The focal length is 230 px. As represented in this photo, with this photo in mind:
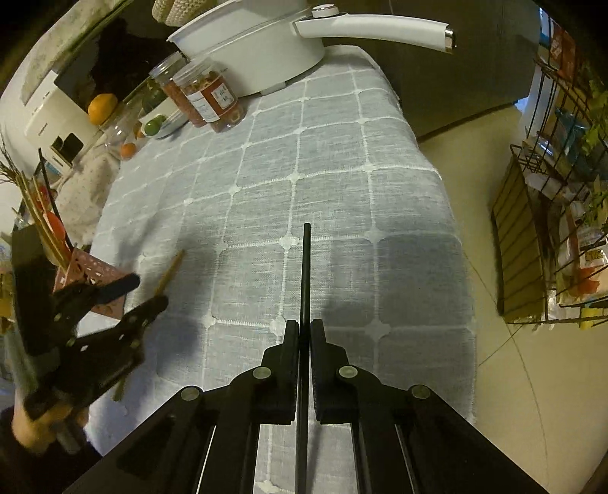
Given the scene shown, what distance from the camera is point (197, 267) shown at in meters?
0.217

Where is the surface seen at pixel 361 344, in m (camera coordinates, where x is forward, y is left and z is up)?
(0.148, -0.037, -0.051)

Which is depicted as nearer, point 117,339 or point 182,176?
point 117,339

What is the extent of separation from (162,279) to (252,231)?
0.119 meters

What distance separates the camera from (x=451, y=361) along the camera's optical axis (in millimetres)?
123

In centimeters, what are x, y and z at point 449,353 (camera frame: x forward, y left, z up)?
(12.6, -9.5, -5.7)

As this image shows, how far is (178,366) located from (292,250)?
0.511 feet

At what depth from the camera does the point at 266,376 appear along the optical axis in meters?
0.075

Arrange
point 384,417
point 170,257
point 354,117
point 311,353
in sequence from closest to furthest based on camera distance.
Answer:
1. point 384,417
2. point 311,353
3. point 354,117
4. point 170,257

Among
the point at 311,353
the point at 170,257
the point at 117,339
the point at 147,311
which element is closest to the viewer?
the point at 311,353

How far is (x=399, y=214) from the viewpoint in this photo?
0.556 ft

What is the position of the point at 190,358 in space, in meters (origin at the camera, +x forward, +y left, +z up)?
(0.186, 0.106, -0.084)

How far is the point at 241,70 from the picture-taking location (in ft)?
0.774

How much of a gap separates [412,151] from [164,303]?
273 millimetres

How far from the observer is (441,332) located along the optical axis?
0.434 ft

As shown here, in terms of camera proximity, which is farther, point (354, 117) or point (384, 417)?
point (354, 117)

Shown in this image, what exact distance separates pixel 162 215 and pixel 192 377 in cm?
21.2

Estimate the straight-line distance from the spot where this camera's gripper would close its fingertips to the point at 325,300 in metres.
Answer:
0.042

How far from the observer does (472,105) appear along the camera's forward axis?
44.4 cm

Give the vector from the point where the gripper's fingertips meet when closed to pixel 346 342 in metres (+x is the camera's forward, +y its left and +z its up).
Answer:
(0.022, -0.026, -0.014)

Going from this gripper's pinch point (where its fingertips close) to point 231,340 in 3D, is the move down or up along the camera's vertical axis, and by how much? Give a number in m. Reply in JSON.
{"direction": "down", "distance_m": 0.024}

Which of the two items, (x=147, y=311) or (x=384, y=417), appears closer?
(x=384, y=417)

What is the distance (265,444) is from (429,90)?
2.247 ft

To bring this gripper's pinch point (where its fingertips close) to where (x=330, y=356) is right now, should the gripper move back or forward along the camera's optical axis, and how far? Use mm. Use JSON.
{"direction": "back", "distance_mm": 41}

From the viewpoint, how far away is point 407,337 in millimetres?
139

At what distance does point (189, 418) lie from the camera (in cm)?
5.2

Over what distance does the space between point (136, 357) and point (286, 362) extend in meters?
0.123
